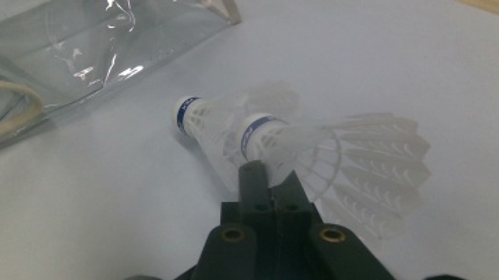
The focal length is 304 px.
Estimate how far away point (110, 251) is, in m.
0.167
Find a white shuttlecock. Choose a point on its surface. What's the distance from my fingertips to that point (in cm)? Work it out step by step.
Where the fingertips would meet: at (260, 184), depth ≈ 11.2 cm
White shuttlecock: at (332, 163), depth ≈ 14.1 cm
Forward = object depth - fingertip depth = 14.1 - 11.2 = 2.9 cm
Right of the fingertips ≈ 3.6 cm
Down from the fingertips ≈ -0.8 cm
Straight-line distance = sqrt(forward^2 + right^2 + down^2) = sqrt(2.9^2 + 3.6^2 + (-0.8)^2) = 4.7 cm
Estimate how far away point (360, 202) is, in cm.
13.8
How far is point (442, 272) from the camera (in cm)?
14.0
